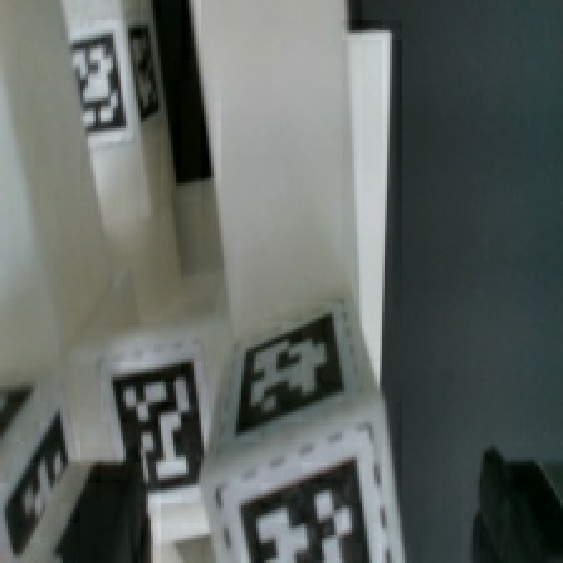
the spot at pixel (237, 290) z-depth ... 100 millimetres
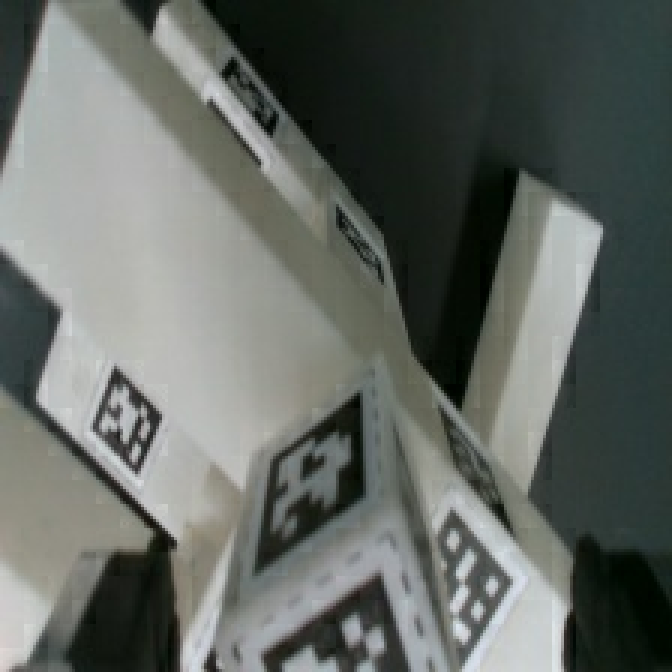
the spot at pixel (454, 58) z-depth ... 186 millimetres
